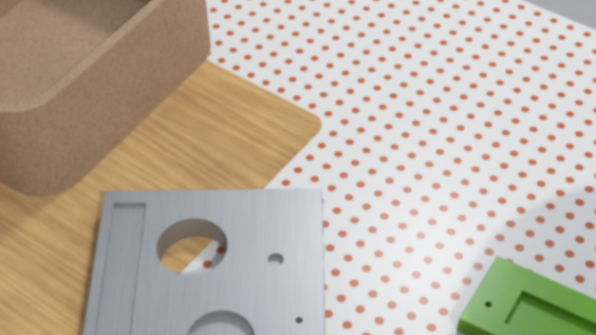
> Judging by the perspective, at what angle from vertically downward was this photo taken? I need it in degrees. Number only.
42
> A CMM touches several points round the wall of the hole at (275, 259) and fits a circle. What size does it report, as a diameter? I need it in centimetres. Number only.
0.9
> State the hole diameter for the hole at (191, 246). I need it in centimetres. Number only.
4.1
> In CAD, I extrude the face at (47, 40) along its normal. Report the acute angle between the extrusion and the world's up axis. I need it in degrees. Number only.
0
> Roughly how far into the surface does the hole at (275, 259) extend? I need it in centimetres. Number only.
0.4
